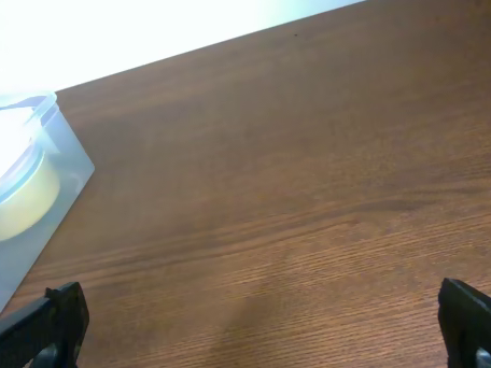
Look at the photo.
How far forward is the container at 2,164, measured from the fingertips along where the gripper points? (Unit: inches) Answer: 7.1 inches.
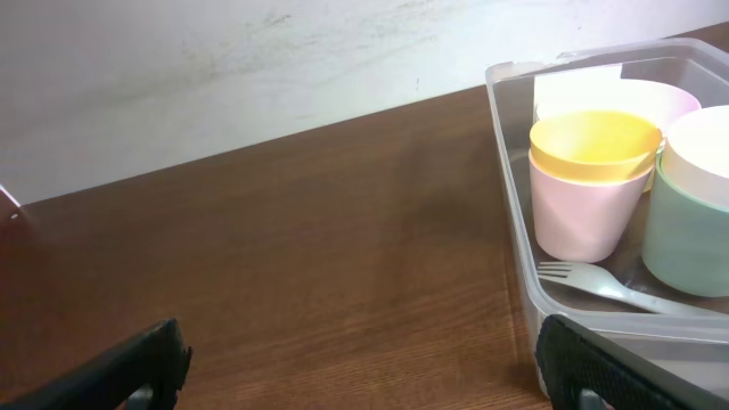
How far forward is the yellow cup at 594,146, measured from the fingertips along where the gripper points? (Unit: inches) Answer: 7.4 inches.
